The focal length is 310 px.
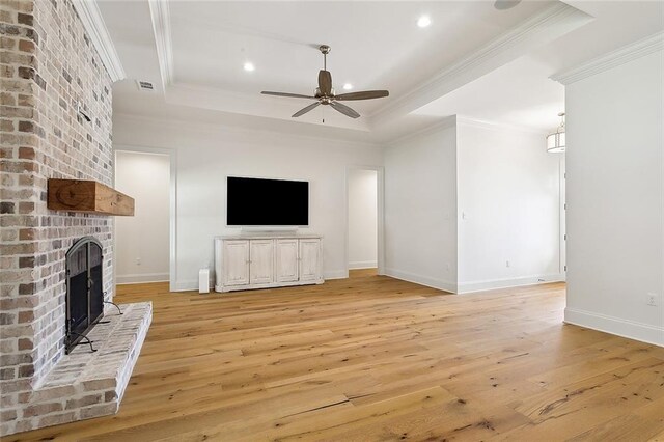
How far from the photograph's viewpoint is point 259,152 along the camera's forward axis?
5660 mm

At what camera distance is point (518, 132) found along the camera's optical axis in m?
5.46

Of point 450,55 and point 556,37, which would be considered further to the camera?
point 450,55

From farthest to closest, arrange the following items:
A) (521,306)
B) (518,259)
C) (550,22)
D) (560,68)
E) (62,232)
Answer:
(518,259)
(521,306)
(560,68)
(550,22)
(62,232)

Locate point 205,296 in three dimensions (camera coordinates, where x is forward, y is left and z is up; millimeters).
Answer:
(4676, 1895, -1131)

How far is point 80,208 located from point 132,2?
5.56ft

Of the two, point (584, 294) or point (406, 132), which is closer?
point (584, 294)

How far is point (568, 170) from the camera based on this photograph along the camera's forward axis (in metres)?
3.51

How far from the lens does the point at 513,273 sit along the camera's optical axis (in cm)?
536

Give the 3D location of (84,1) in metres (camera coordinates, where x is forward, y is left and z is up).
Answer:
(2.37, 1.89, 1.67)

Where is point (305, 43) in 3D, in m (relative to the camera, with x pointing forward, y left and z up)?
(3.40, 0.29, 1.95)

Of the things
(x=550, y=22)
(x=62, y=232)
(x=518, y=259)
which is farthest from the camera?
(x=518, y=259)

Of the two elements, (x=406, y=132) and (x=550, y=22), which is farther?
(x=406, y=132)

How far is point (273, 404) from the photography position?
1855mm

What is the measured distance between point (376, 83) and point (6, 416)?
4674mm

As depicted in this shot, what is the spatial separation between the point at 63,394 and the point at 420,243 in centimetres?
504

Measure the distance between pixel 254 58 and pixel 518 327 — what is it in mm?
4216

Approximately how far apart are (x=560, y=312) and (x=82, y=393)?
15.2 feet

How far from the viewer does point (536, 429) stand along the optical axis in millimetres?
1629

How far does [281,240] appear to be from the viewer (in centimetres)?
533

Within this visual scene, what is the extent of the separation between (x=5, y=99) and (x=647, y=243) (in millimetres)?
4854

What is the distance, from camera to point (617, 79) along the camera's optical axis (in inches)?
121

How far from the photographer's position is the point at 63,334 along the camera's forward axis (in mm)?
2057
